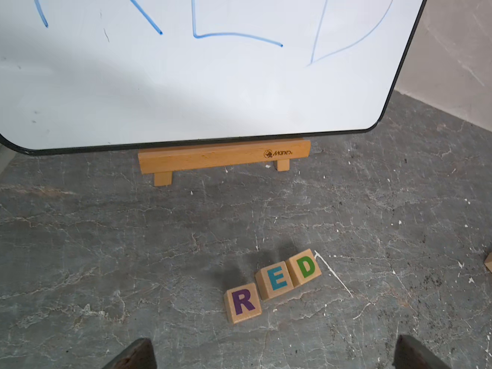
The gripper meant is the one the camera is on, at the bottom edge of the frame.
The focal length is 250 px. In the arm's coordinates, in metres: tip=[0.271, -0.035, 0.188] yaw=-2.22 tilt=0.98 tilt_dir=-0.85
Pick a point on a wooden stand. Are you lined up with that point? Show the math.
Wooden stand: at (164, 160)
Where the gripper would land, going straight down: (223, 353)
Offset right in the image: about -0.078 m
Offset up in the image: about 0.158 m
Image right, in the arm's axes = (cos(yaw), sin(yaw)) = (cos(-2.22), sin(-2.22)) = (-0.605, -0.797)
Image up, in the arm's axes = (-sin(yaw), cos(yaw)) = (0.797, -0.605)
Move = offset right * image right + offset up * image up = -0.078 * (-0.605, -0.797) + 0.158 * (0.797, -0.605) = (0.173, -0.033) m
Goal = tip + move = (0.271, -0.035) + (0.173, -0.033) = (0.444, -0.068) m
Length of the move = sqrt(0.173^2 + (-0.033)^2) = 0.176 m
Lined up (within 0.02 m)? 0.176 >= 0.02, so no
